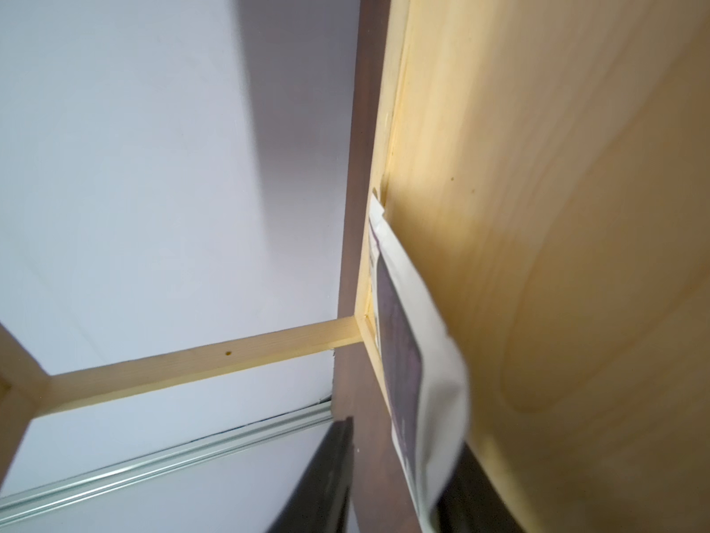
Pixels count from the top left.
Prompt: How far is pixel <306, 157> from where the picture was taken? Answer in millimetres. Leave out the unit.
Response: 329

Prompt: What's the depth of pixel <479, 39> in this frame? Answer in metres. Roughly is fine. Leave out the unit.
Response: 0.08

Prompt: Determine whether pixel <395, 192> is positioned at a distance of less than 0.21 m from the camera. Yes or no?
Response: Yes.

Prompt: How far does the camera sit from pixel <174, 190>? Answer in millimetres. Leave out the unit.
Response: 313

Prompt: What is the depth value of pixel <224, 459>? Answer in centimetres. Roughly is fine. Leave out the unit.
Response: 58

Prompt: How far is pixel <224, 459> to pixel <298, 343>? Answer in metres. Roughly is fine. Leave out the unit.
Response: 0.52

